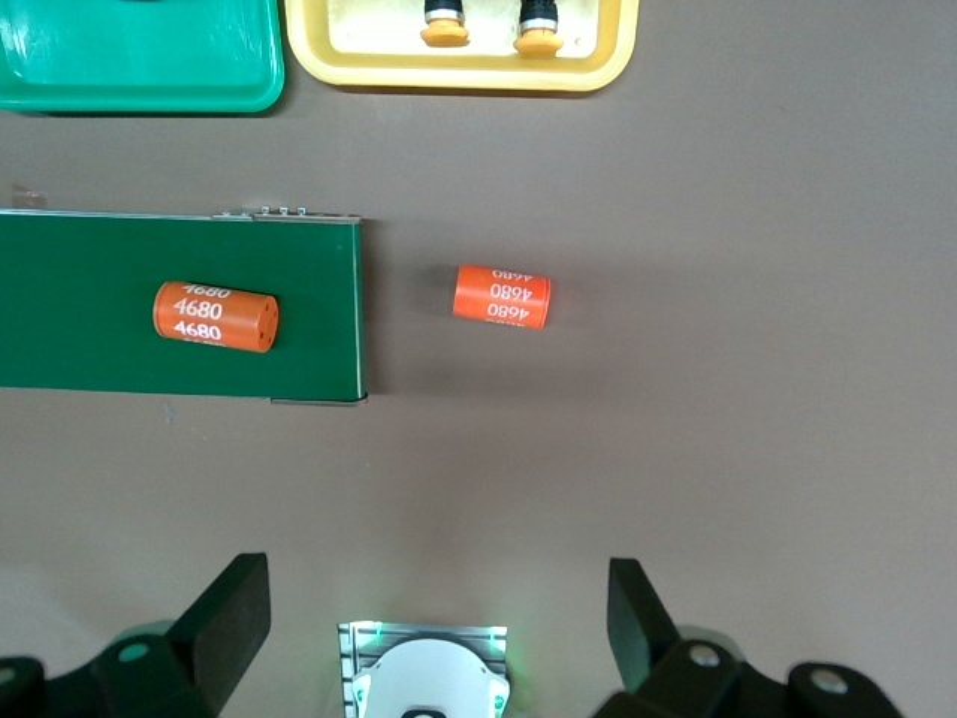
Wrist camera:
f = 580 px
Sideways and up-down adjustment to point the claw at the orange cylinder at pixel <190, 313>?
Options: left 214 mm, down 64 mm | left 214 mm, up 64 mm | right 214 mm, up 64 mm | right 214 mm, down 64 mm
left 214 mm, up 64 mm
For the fingers to point straight at the green tray at pixel <81, 275>, how much horizontal and vertical travel is needed?
Options: right 309 mm, down 93 mm | left 309 mm, down 93 mm | right 309 mm, up 93 mm | left 309 mm, up 93 mm
left 309 mm, up 93 mm
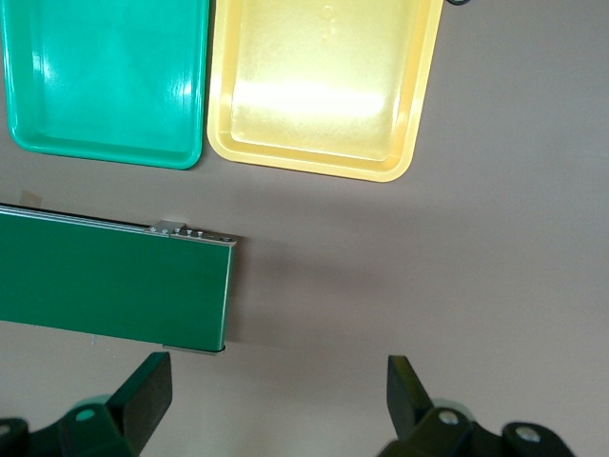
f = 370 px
Sideways and up-down adjustment to point the claw at the yellow tray at pixel <320, 80>?
Options: right 31 mm, up 216 mm | left 31 mm, down 216 mm | right 31 mm, down 216 mm | left 31 mm, up 216 mm
right 31 mm, up 216 mm
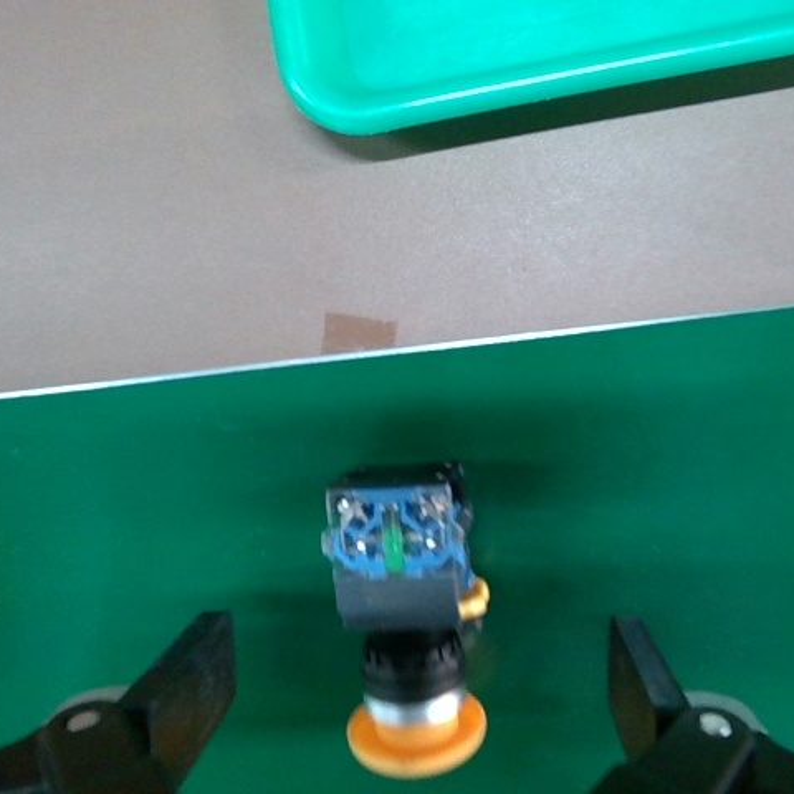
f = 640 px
Sideways and up-down adjustment to point the claw at the green tray at pixel <368, 65>?
Options: left 26 mm, down 176 mm | right 26 mm, down 176 mm | right 26 mm, up 176 mm | left 26 mm, up 176 mm
left 26 mm, up 176 mm
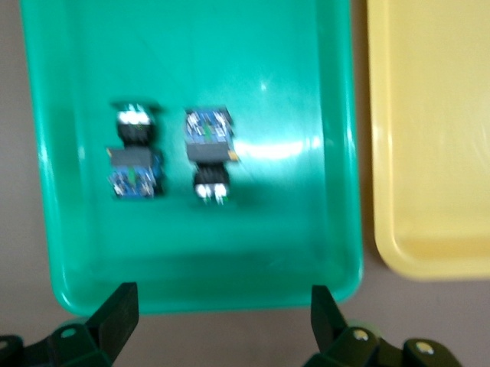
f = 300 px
Sideways and up-down adjustment to point the claw at the shallow green plastic tray at pixel <271, 60>?
Options: right 32 mm, down 153 mm | right 32 mm, up 153 mm | left 32 mm, up 153 mm | left 32 mm, down 153 mm
right 32 mm, up 153 mm
